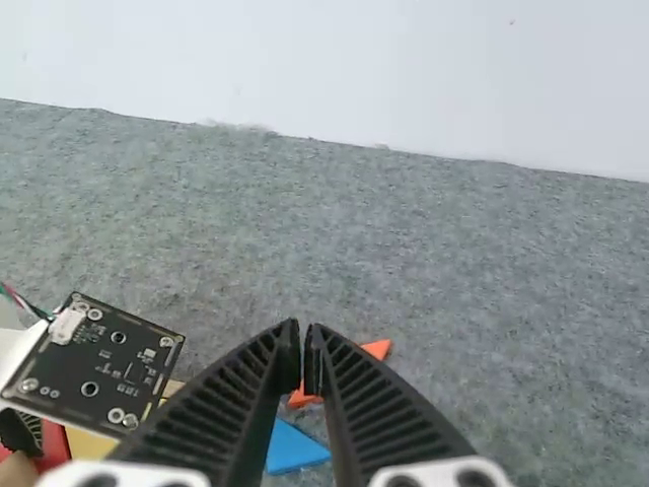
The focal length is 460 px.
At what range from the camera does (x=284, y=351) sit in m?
0.115

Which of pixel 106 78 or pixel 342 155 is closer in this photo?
pixel 342 155

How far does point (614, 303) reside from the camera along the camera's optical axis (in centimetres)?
31.0

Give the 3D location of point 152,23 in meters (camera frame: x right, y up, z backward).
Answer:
(-0.169, 0.205, -0.426)

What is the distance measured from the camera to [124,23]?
1.416 feet

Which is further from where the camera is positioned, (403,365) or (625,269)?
(625,269)

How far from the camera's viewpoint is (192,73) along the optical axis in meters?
0.450

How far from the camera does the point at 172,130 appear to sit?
0.425 meters

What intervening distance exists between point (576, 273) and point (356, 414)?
0.290m

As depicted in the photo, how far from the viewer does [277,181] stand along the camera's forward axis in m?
0.383

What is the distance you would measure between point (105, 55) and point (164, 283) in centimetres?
28.6

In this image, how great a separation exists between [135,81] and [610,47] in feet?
1.425

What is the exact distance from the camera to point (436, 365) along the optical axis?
0.270 m

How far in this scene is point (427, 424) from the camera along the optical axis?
8.7 centimetres

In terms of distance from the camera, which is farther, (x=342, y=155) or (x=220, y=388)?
(x=342, y=155)

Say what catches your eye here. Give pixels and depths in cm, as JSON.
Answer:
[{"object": "white wall", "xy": [406, 71], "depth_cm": 40.5}]

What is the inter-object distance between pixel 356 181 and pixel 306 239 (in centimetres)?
8.1

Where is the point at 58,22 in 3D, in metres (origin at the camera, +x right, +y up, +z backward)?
(-0.268, 0.215, -0.442)
